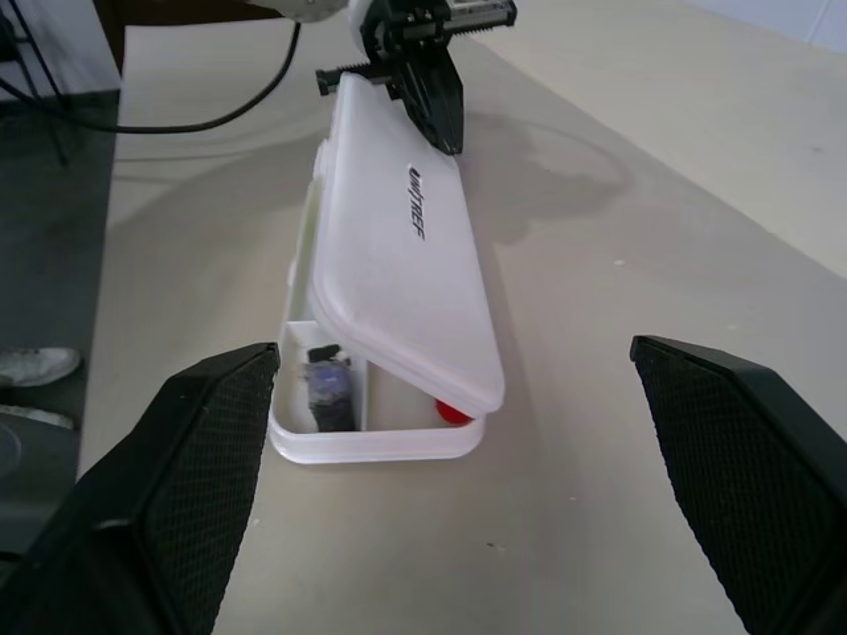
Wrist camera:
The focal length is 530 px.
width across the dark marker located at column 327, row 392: 1.8 cm
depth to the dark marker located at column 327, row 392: 21.1 cm
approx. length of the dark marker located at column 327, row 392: 3.6 cm
